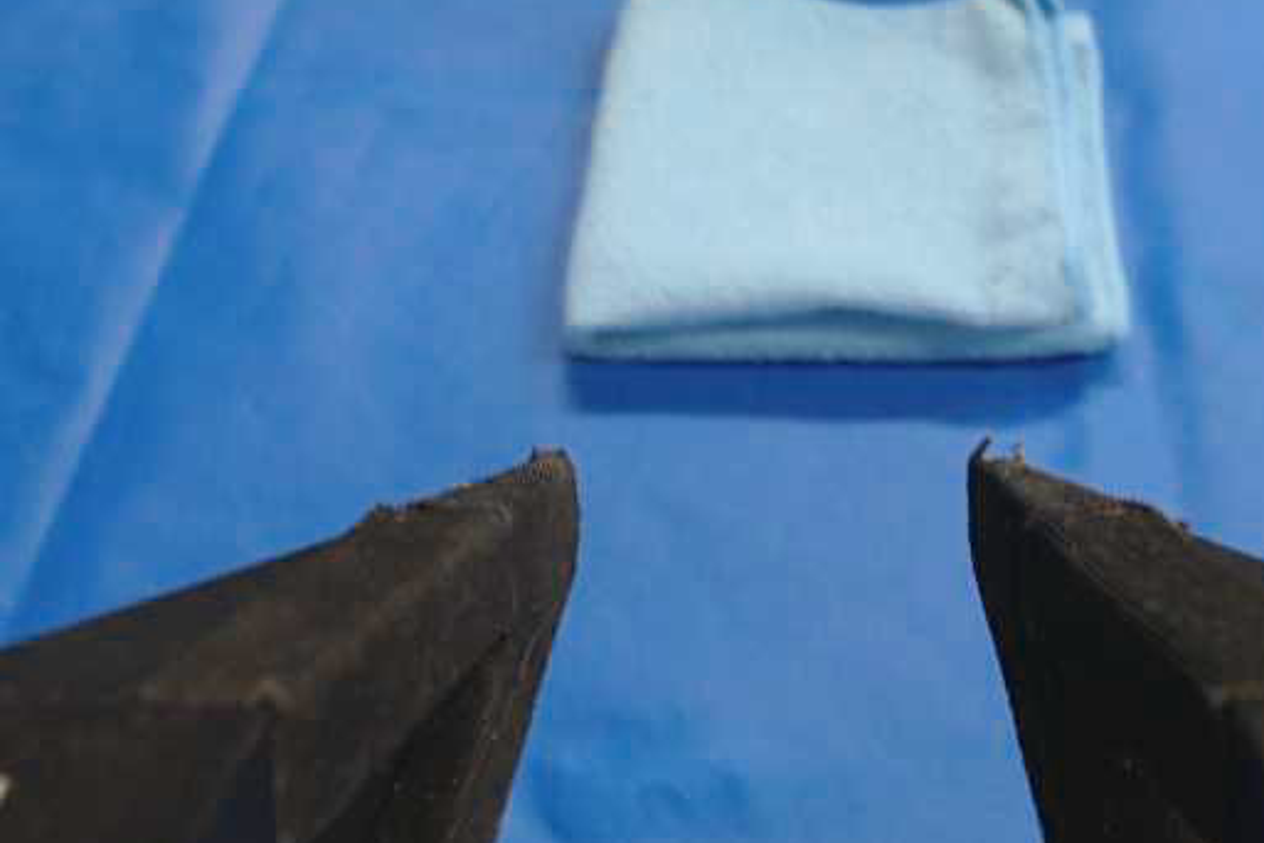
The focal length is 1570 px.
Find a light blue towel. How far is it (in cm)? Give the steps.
Pixel: (829, 178)
Opposite edges: (590, 169), (1105, 155)
Size in pixels = √((1105 − 590)² + (169 − 155)²) = 515 px
Actual size ≈ 14.6 cm
Depth = focal length × actual size / size in pixels = 1570 × 14.6 / 515 = 44.5 cm
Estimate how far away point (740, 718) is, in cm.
33.8
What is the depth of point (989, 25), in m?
0.465
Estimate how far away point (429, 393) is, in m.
0.403
